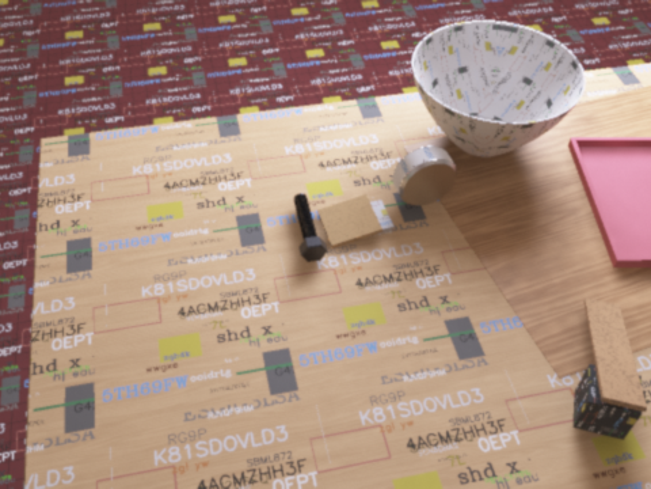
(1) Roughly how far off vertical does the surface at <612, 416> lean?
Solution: 0 deg
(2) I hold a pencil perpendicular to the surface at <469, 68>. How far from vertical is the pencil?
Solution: 57 deg
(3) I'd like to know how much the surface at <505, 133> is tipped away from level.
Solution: 69 deg
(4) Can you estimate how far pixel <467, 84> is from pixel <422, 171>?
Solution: 250 mm
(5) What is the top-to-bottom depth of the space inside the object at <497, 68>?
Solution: 123 mm
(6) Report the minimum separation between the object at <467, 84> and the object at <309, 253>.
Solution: 210 mm
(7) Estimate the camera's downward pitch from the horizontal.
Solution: 49 deg
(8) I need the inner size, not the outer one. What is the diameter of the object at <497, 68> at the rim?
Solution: 239 mm
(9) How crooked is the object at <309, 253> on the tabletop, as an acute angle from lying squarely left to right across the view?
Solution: 78 deg
